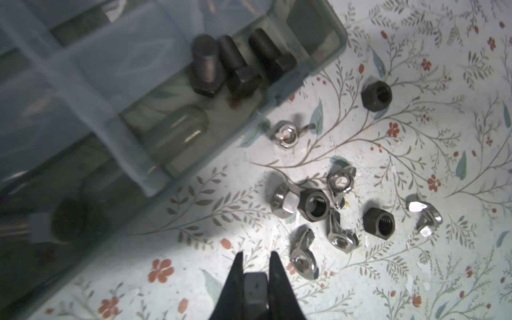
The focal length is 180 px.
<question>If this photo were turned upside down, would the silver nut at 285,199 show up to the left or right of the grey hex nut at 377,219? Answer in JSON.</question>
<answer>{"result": "right"}</answer>
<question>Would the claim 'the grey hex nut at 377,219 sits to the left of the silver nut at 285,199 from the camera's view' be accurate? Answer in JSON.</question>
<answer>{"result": "no"}</answer>
